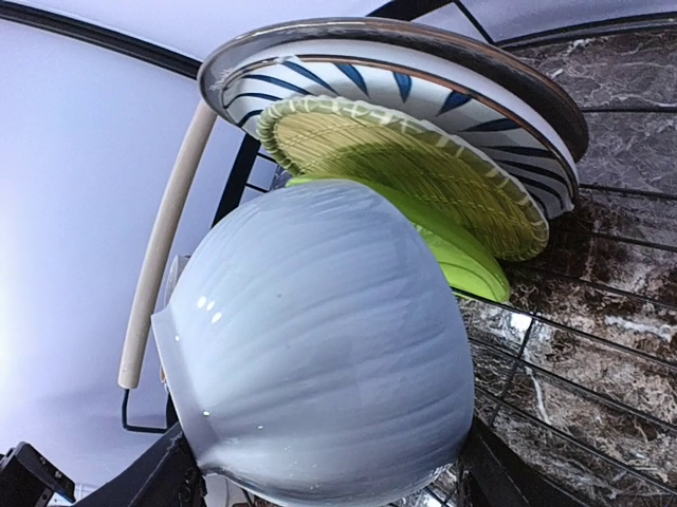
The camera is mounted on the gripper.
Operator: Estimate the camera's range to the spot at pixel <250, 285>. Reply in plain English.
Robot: The z-distance from the camera to the spot at pixel <250, 285> is 3.1 inches.
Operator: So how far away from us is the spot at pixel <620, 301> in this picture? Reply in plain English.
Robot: The distance from the camera to the spot at pixel <620, 301> is 6.1 inches.
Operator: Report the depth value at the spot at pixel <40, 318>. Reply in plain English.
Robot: The spot at pixel <40, 318> lies at roughly 21.1 inches from the camera.
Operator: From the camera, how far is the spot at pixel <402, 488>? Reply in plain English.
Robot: Measured from the camera, the spot at pixel <402, 488> is 3.1 inches away.
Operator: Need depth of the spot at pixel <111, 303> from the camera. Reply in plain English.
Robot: Relative to the camera, the spot at pixel <111, 303> sits at a depth of 23.8 inches.
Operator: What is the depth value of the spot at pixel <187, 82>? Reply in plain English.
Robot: The spot at pixel <187, 82> has a depth from the camera of 23.8 inches.
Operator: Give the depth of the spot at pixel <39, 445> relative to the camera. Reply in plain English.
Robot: The spot at pixel <39, 445> appears at a camera distance of 21.4 inches.
